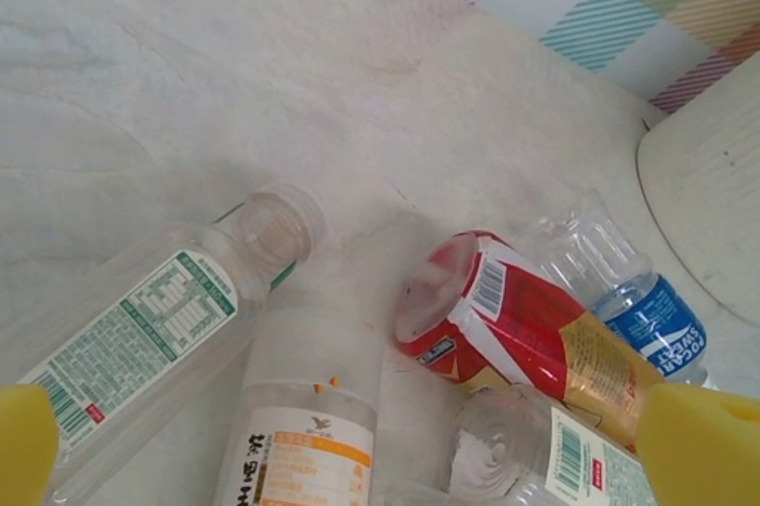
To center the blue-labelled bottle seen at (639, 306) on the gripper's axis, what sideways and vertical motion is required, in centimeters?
18.1cm to the right; 14.3cm down

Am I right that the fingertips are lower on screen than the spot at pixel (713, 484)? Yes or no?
no

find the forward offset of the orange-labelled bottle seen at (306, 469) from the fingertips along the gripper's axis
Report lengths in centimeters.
approx. 6.9cm

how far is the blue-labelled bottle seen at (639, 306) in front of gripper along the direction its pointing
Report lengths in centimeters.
approx. 21.9cm

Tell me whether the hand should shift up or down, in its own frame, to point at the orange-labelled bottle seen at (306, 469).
down

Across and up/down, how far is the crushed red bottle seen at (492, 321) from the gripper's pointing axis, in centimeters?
6.9cm to the right; 9.8cm down

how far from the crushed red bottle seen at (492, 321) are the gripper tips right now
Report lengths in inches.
approx. 7.6in

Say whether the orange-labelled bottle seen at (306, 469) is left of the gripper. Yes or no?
yes

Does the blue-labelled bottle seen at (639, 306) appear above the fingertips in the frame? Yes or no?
yes

